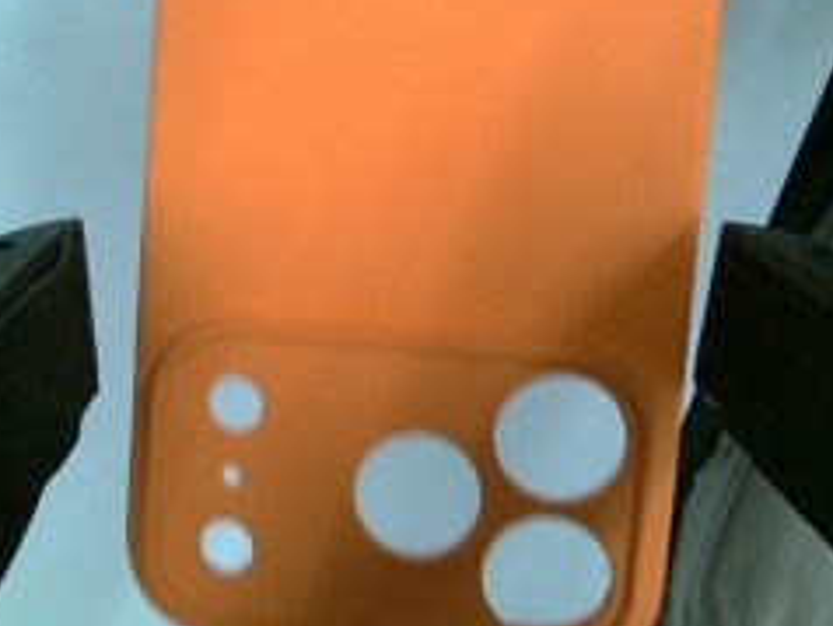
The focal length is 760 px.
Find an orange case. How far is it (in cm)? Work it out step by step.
Position in the image: (435, 33)
Edge pixels: (145, 222), (689, 262)
Apparent span = sqrt((689 - 145)**2 + (262 - 222)**2) = 545 px
Actual span ~ 6.9 cm
Depth = focal length * actual span / apparent span = 760 * 6.9 / 545 = 9.6 cm
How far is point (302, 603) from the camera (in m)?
0.103
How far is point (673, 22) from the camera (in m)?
0.095
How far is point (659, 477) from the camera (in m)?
0.097
